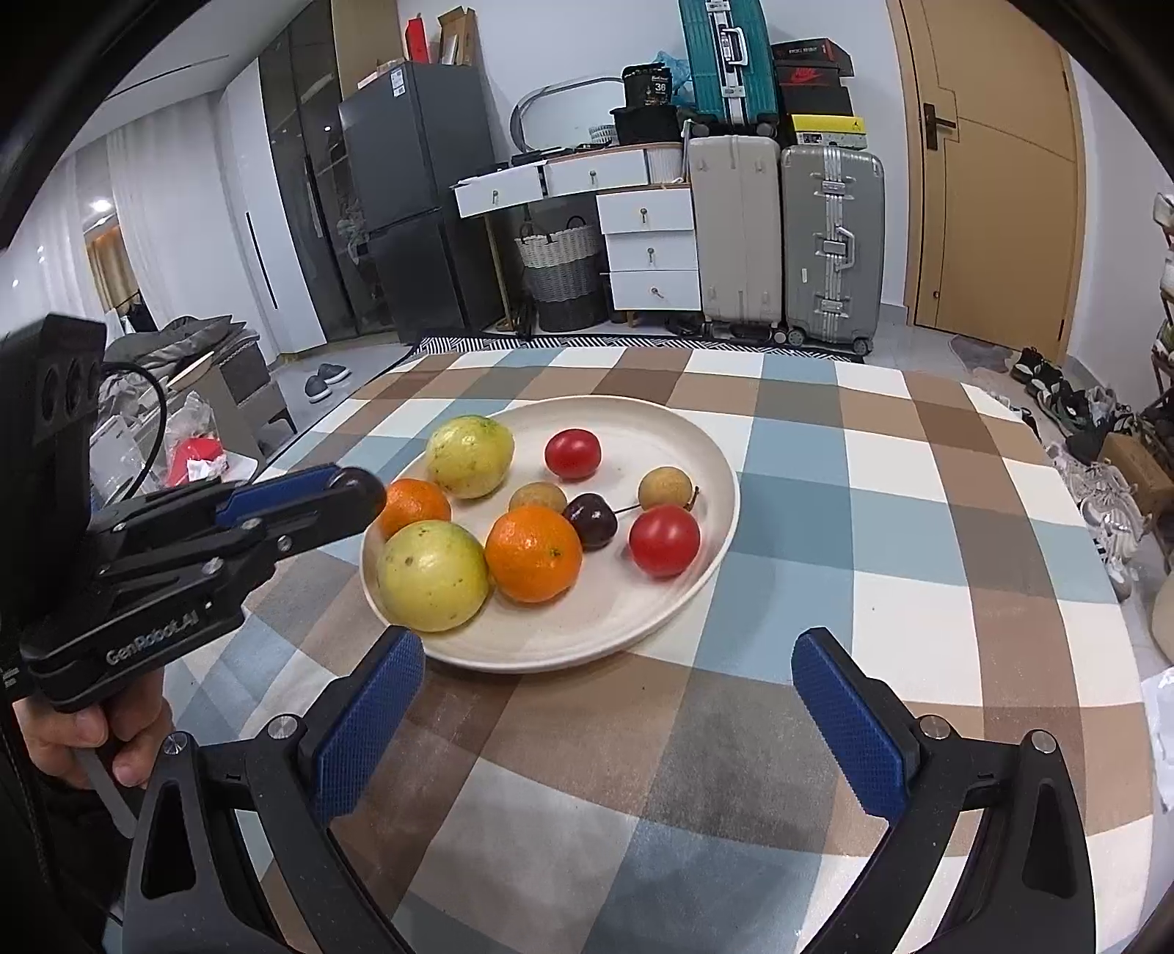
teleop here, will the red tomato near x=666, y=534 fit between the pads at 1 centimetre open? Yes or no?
No.
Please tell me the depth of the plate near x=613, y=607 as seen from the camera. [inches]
~7.7 inches.
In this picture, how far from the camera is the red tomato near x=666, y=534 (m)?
~0.188 metres.
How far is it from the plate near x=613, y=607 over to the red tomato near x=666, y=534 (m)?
~0.040 metres.
